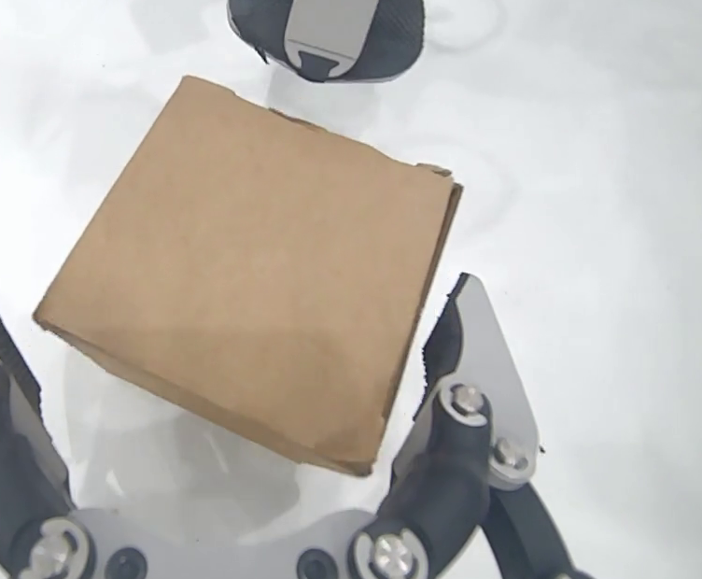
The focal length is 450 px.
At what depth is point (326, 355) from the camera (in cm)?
10.0

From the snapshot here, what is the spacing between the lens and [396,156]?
22.7cm

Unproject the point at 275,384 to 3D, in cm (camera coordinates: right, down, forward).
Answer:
(-1.5, 2.0, 9.5)

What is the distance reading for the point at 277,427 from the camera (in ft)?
0.303

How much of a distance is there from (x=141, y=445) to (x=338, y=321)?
10.1 centimetres

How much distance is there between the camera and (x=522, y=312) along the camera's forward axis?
8.53 inches

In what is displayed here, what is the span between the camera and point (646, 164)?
26.7 centimetres

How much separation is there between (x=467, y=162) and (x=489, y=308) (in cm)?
13.7

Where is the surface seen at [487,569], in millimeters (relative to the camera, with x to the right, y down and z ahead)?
(47, 98, 178)

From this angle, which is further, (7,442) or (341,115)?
(341,115)

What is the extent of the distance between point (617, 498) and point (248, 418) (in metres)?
0.171

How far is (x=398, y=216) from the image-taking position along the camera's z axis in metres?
0.115

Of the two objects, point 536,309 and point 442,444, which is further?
point 536,309

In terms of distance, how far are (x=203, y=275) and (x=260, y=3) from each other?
8.6 centimetres

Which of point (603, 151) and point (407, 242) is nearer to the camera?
point (407, 242)

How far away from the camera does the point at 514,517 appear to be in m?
0.085

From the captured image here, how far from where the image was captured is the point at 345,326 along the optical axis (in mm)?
103

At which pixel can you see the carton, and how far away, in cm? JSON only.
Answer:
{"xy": [257, 280], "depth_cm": 10.0}
